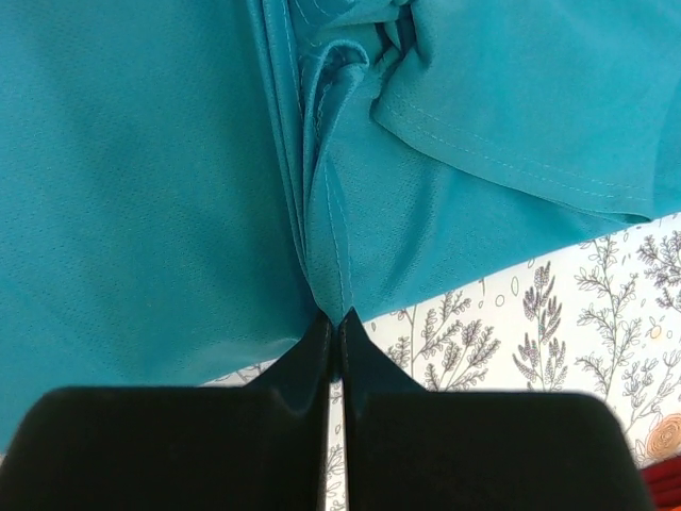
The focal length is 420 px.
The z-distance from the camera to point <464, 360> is 0.23 metres.
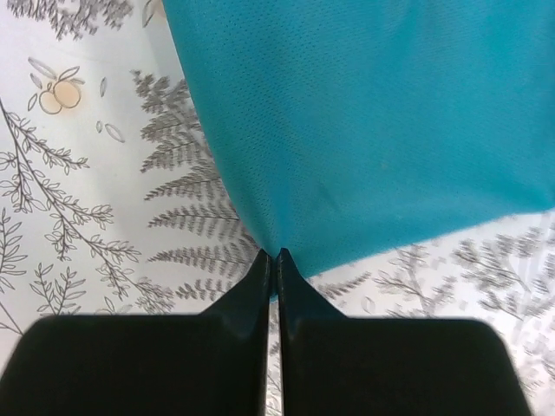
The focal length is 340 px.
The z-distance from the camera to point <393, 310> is 0.19 metres.
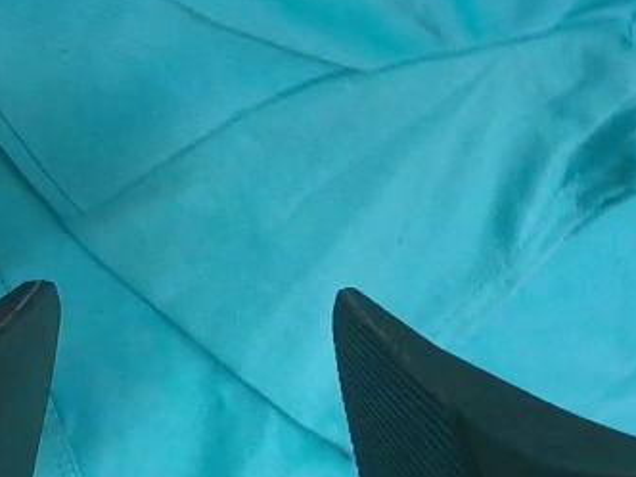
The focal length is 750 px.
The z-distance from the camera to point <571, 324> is 0.30 metres.
